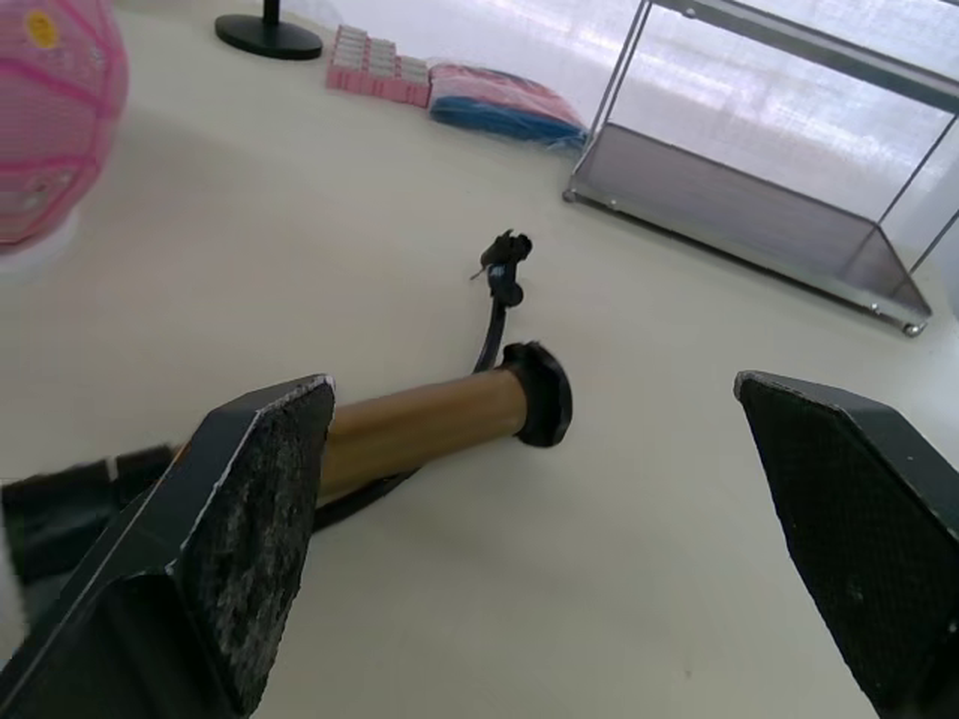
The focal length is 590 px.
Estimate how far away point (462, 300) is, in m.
0.331
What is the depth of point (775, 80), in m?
0.603
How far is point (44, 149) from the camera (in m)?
0.214
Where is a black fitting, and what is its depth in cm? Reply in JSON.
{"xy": [537, 370], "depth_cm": 24.9}
